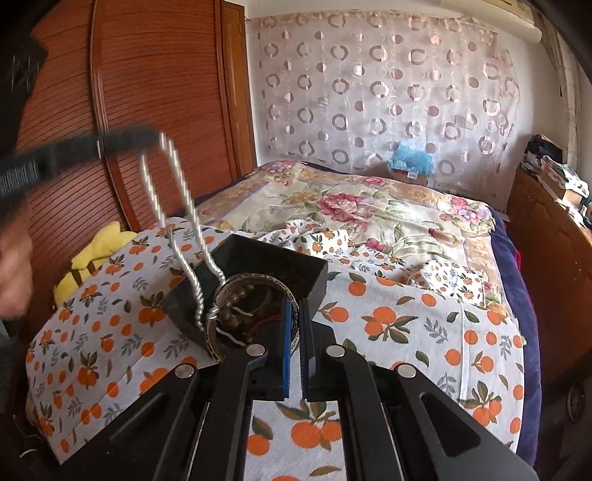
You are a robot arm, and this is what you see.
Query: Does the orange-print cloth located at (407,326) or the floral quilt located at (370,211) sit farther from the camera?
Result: the floral quilt
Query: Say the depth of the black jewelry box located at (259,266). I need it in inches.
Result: Estimated at 10.8 in.
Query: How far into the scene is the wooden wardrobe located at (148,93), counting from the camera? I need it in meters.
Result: The depth is 0.622 m.
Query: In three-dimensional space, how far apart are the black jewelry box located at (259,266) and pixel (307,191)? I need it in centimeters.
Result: About 95.1 cm, straight-line.
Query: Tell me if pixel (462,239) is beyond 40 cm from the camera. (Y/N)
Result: Y.
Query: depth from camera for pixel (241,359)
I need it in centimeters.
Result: The camera is 7.3 cm from pixel (241,359).
